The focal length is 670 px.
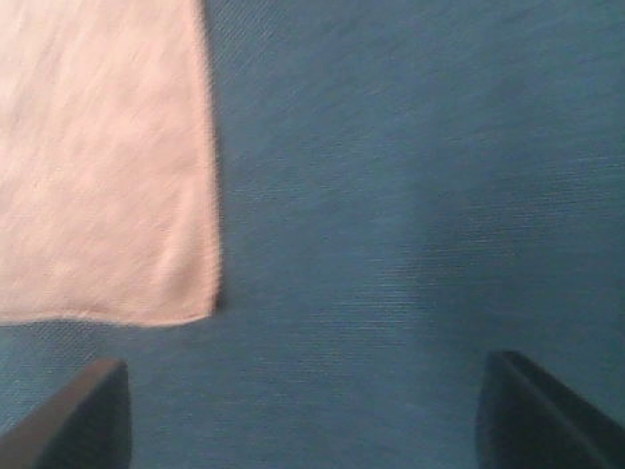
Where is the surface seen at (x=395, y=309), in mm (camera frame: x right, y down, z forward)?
(27, 25, 219)

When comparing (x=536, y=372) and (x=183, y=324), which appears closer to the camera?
(x=536, y=372)

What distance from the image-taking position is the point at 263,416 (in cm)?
23.5

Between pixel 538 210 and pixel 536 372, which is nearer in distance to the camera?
pixel 536 372

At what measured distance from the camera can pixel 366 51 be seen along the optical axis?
222mm

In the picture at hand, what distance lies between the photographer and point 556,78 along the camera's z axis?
20.5 cm

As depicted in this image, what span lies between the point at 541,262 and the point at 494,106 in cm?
5.0

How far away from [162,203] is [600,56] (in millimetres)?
153

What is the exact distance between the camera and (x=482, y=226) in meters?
0.211

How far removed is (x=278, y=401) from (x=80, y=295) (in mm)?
88

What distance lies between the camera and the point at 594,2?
20.2 cm

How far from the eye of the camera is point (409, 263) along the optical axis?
218 millimetres

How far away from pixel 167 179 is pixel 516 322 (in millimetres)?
130

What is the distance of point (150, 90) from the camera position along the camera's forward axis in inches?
9.71

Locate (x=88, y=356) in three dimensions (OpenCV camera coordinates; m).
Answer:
(-0.086, 0.047, 0.256)

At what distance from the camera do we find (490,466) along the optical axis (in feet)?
0.379

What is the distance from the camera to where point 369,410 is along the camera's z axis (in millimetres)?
223

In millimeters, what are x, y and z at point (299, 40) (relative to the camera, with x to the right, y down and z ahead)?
(-4, -66, 229)

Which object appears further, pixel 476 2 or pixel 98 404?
pixel 476 2

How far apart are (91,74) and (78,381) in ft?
0.582
